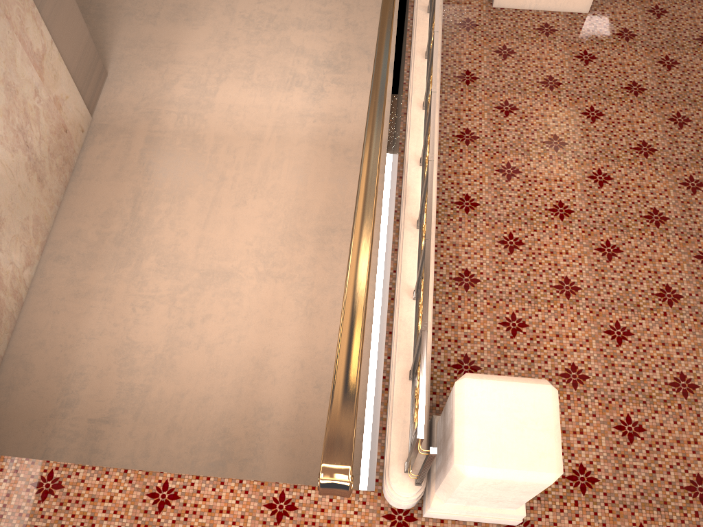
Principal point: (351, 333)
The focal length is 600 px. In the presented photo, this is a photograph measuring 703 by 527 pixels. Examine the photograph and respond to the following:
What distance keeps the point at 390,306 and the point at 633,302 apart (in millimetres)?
1359

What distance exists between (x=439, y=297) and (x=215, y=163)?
5.18 m

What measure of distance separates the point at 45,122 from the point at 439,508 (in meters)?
6.55

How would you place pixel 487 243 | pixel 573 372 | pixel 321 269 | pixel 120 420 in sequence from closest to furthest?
pixel 573 372 < pixel 487 243 < pixel 120 420 < pixel 321 269

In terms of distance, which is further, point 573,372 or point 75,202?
point 75,202

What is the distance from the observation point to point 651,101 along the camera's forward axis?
4.05m

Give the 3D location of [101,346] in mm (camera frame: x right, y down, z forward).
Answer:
(-2696, 151, 6518)

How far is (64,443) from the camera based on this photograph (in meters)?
6.05

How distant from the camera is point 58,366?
642 centimetres

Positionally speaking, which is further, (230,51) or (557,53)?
(230,51)

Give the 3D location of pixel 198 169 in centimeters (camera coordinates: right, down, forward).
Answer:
(-192, -205, 760)

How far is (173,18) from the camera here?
29.0 feet

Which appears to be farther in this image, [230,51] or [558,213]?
[230,51]

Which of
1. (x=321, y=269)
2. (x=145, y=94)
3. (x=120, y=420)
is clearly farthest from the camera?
(x=145, y=94)

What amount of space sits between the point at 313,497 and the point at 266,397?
3.45 meters

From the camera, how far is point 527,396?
2.27 m

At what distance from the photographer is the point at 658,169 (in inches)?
150

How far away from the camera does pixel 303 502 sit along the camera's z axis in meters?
2.89

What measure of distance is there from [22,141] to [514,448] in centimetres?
645

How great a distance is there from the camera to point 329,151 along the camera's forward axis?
773cm

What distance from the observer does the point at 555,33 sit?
171 inches

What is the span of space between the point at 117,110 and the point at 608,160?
6.61m

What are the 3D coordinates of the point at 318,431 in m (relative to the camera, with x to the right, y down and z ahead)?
(-0.34, 1.00, 6.12)
